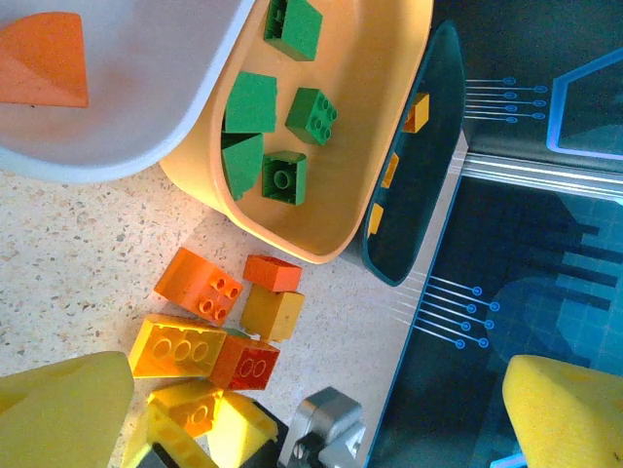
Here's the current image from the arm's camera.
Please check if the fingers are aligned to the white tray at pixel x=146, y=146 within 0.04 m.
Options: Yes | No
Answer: No
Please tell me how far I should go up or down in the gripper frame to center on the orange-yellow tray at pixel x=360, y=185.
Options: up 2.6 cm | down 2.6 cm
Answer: down 2.6 cm
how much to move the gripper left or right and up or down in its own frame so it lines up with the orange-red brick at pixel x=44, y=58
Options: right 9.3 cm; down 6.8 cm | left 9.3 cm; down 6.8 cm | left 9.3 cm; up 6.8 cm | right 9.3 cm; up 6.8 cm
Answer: left 9.3 cm; up 6.8 cm
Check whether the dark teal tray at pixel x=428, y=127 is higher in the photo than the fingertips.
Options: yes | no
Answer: yes
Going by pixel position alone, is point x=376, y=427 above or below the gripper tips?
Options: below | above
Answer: below
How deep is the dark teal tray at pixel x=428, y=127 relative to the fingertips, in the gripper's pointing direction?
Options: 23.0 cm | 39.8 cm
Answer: 39.8 cm
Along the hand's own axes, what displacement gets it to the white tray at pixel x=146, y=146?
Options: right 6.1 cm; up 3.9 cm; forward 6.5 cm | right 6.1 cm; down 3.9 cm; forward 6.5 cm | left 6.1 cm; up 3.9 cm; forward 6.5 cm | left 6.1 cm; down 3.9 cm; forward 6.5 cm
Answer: left 6.1 cm; up 3.9 cm; forward 6.5 cm
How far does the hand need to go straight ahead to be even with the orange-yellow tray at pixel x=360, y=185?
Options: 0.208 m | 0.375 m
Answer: 0.208 m
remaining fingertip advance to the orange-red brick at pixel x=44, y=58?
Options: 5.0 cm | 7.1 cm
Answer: 7.1 cm
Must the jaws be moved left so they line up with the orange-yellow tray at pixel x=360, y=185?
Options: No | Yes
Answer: No
